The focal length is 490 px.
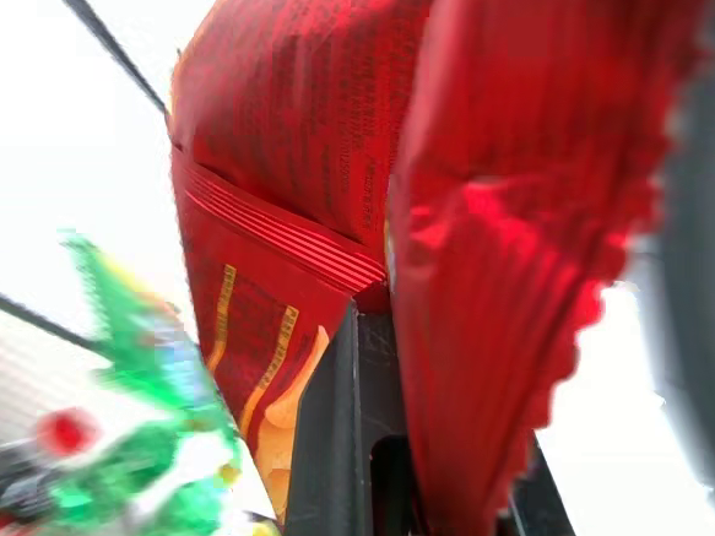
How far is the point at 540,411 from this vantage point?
0.072 metres

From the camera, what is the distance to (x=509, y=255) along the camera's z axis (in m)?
0.077

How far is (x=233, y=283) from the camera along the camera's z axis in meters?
0.133

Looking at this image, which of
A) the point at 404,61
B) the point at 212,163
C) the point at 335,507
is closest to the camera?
the point at 335,507

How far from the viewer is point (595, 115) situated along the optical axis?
78mm

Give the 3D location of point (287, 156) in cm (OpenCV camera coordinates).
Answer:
(-1.5, -2.5, 10.7)

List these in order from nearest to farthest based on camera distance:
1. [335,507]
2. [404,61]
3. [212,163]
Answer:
1. [335,507]
2. [404,61]
3. [212,163]

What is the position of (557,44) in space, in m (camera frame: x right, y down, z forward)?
(0.032, -0.036, 0.078)

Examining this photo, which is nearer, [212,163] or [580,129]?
[580,129]

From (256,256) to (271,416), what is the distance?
0.042m

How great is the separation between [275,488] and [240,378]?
0.033 meters

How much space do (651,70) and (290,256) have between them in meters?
0.078

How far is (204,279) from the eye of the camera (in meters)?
0.143

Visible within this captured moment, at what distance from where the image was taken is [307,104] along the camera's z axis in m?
0.097

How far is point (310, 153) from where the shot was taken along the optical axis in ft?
0.332

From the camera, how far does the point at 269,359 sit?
0.128 metres

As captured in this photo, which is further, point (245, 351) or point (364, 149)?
point (245, 351)

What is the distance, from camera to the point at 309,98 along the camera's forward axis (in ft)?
0.316

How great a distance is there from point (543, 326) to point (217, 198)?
0.093 metres

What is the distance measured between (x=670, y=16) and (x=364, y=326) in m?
0.069

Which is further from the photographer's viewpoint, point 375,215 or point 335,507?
point 375,215

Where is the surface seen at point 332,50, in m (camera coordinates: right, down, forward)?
(-0.005, -0.040, 0.089)
